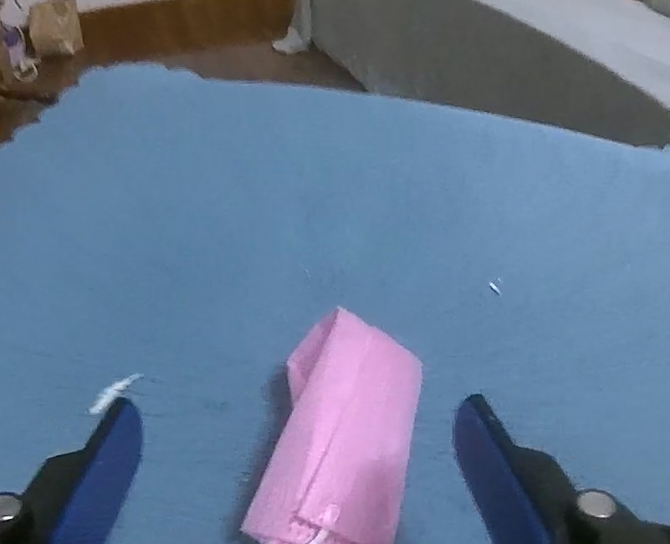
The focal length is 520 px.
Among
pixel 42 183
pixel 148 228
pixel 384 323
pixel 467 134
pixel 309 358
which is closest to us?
pixel 309 358

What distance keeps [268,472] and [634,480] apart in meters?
0.131

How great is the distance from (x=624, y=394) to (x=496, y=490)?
12.8 centimetres

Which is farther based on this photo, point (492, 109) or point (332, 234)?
point (492, 109)

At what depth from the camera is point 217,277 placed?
8.44 inches

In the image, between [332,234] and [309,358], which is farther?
[332,234]

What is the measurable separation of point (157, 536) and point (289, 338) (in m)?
0.089

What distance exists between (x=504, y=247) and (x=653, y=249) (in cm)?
10.0

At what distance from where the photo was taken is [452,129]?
1.081ft

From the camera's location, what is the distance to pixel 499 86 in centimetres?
102.8

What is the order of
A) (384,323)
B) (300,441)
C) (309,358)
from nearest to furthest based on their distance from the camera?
1. (300,441)
2. (309,358)
3. (384,323)

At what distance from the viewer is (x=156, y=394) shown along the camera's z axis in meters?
0.169

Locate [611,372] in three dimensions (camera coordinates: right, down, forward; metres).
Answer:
(0.116, 0.042, 0.189)

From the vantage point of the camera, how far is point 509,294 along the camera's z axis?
8.60 inches

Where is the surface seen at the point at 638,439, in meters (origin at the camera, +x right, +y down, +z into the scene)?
(0.118, 0.064, 0.165)

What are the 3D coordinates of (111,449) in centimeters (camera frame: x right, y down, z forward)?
(-4.3, 3.5, 8.8)

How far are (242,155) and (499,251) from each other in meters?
0.153

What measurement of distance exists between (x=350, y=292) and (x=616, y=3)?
160.6 centimetres

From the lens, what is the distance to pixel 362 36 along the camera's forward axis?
1.512m

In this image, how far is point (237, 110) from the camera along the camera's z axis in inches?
13.12

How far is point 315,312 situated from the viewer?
203mm

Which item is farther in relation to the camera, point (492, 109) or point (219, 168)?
point (492, 109)

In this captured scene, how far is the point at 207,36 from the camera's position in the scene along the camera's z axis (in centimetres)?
200.3
